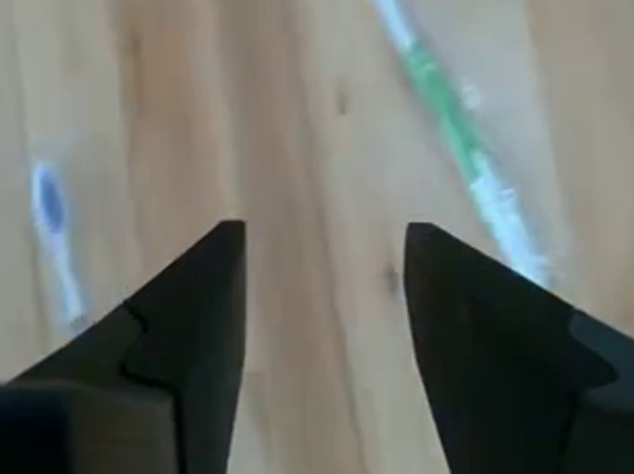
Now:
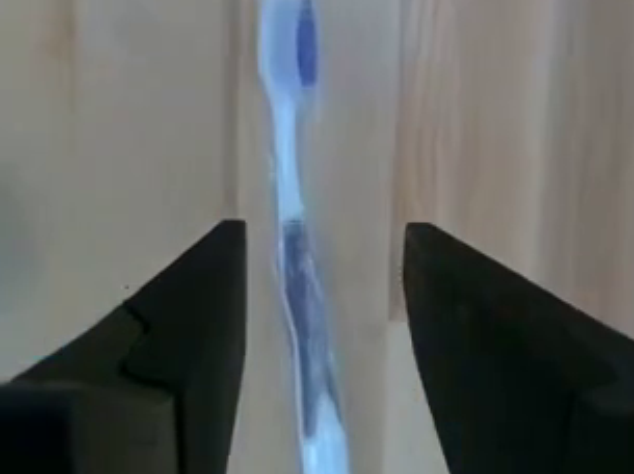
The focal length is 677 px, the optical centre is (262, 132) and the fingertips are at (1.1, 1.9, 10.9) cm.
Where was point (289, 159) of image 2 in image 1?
[66, 276]
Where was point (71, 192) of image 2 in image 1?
out of view
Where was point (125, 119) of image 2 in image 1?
out of view
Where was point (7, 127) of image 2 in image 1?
out of view
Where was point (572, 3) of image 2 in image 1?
[239, 140]
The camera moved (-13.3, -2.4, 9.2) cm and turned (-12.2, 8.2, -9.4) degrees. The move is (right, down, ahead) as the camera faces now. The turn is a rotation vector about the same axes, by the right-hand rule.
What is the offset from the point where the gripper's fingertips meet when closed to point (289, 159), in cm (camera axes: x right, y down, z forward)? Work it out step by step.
Same point in image 1: (66, 276)
Lens distortion: small
Corrected for the turn = (66, 276) rotated by (12.2, -8.2, 9.4) degrees = (-50, 91)
Disparity in x = -50 - 289 = -339 px
Pixels from centre = -50 - 262 = -312 px
Depth = (focal length × move right - pixels from centre × move ahead) / disparity = (677 × (-13.3) - (-312) × 9.2) / (-339) = (-9004.1 - (-2870.4)) / (-339) = -6133.7 / (-339) = 18.1 cm
Right of the camera = (x - centre x) × depth / focal length = (289 - 262) × 18.1 / 677 = 0.7 cm
Down from the camera = (y - centre y) × depth / focal length = (159 - 132) × 18.1 / 677 = 0.7 cm
From the fingertips = (right, down, depth) - fingertips = (0.7, 0.7, 18.1) - (1.1, 1.9, 10.9) = (-0.4, -1.2, 7.2) cm
Is that point where the fingertips would close? no
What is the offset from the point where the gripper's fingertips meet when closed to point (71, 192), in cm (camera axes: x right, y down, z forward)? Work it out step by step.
Same point in image 1: out of view, so can't triangulate
Depth ≈ 18.5 cm
Right of the camera = (x - centre x) × depth / focal length = (71 - 262) × 18.5 / 677 = -5.2 cm
Down from the camera = (y - centre y) × depth / focal length = (192 - 132) × 18.5 / 677 = 1.6 cm
From the fingertips = (right, down, depth) - fingertips = (-5.2, 1.6, 18.5) - (1.1, 1.9, 10.9) = (-6.3, -0.3, 7.6) cm
Is that point where the fingertips would close? no
